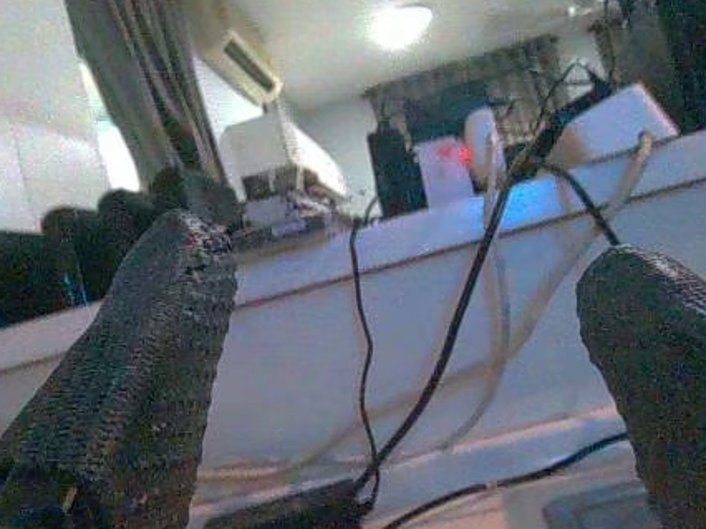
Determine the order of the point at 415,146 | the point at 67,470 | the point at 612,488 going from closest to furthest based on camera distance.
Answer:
the point at 67,470 → the point at 612,488 → the point at 415,146

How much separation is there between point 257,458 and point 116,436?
0.52 m

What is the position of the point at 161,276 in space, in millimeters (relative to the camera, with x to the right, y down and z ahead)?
(-24, 2, 84)

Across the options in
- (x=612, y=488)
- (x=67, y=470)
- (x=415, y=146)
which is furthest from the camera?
(x=415, y=146)

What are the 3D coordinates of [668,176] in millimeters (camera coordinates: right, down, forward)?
(240, -66, 506)

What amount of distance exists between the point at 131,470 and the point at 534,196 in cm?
48.6

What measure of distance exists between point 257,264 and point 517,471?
0.27 metres

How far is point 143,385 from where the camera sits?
0.07 m

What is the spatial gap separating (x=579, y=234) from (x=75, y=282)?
1.521ft

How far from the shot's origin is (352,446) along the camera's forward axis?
548mm

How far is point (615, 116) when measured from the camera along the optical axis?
49.4 cm

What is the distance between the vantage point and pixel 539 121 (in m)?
0.56

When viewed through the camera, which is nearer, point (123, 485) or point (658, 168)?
point (123, 485)

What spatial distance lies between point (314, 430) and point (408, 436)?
3.05 inches

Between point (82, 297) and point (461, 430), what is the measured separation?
0.38m

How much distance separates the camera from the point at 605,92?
50.5cm

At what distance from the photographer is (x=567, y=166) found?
1.701 feet

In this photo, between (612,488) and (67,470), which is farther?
(612,488)

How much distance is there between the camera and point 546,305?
52.6 centimetres

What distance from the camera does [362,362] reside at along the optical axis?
0.54 meters

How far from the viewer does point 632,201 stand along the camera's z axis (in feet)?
1.69

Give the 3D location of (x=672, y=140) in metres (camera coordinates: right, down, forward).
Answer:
(0.240, -0.093, 0.500)
